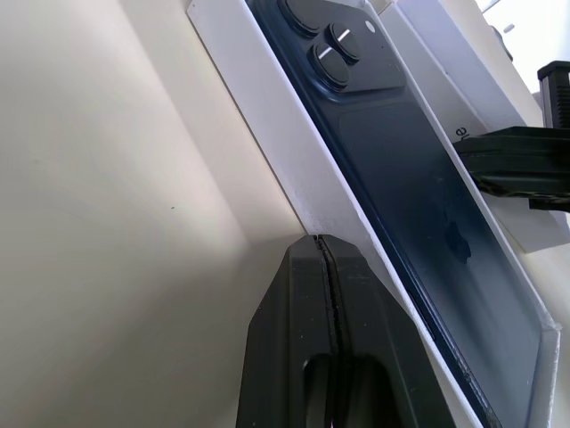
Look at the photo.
Input: what is distance of the shallow white box located at 267,115 to the camera
[1] 102 mm [2] 156 mm [3] 240 mm [4] 368 mm
Output: [1] 102 mm
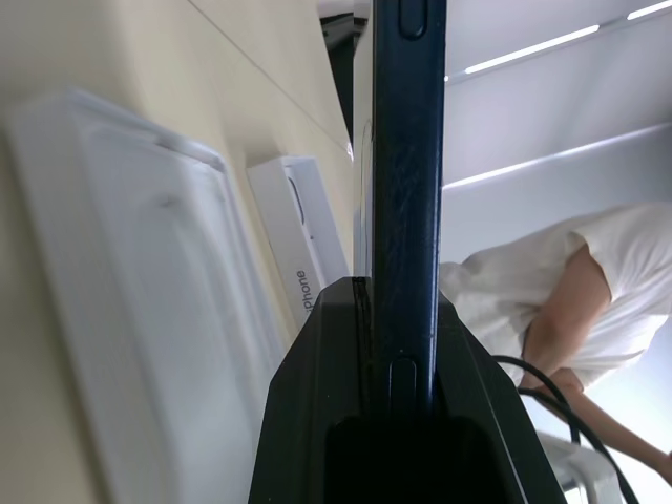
Input: what is distance of the lid located at 300,253 to the camera
[1] 511 mm [2] 282 mm
Output: [2] 282 mm
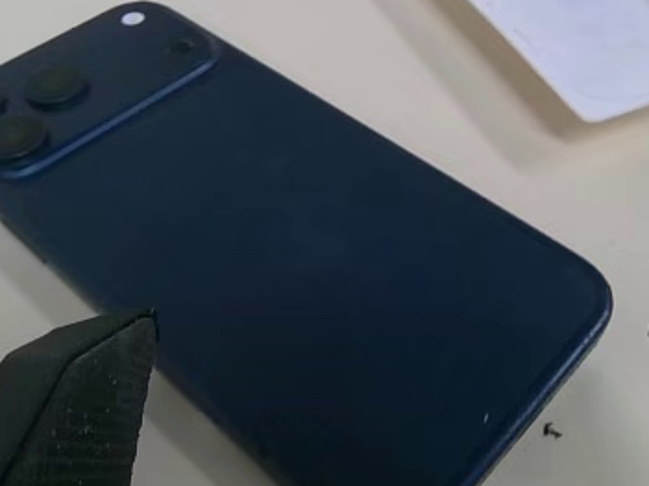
Input: what is distance of pixel 555,475 to the camera
[1] 120 mm [2] 74 mm
Output: [1] 120 mm
